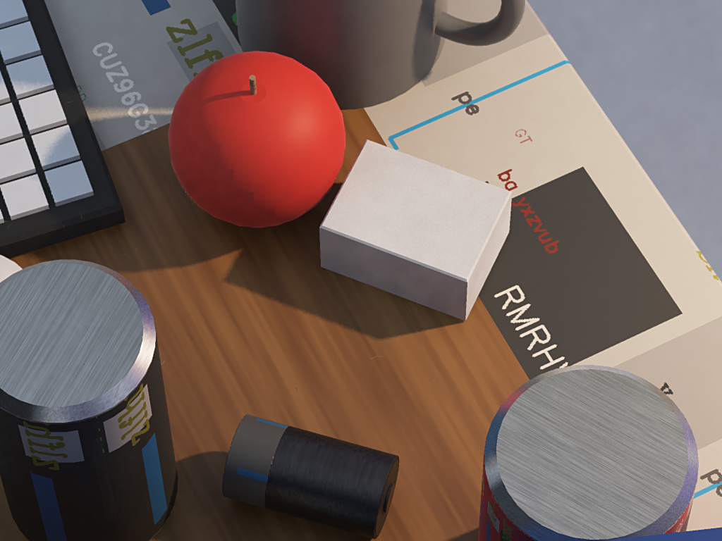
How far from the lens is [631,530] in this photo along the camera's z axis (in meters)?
0.889

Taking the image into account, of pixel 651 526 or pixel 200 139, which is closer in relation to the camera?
pixel 651 526

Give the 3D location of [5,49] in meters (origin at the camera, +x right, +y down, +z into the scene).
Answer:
(-0.150, -0.093, 1.110)

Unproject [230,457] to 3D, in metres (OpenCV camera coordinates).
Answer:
(-0.049, 0.071, 0.993)

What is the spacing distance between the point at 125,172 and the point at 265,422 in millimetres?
150

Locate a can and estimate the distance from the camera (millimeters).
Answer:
(82, 406), 903 millimeters

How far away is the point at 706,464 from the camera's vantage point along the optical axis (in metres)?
1.025

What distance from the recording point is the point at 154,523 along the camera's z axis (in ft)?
3.275

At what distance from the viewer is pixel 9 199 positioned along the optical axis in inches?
42.17

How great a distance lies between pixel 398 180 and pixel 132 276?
116mm

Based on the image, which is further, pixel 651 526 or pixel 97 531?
pixel 97 531

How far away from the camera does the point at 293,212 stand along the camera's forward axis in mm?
1053

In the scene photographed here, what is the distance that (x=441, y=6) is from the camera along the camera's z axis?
1098mm

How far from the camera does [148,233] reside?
42.61 inches

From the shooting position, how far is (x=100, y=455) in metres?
0.929

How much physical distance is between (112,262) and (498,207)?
0.160m

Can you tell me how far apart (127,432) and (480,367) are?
17.8 cm

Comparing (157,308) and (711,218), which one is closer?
(157,308)
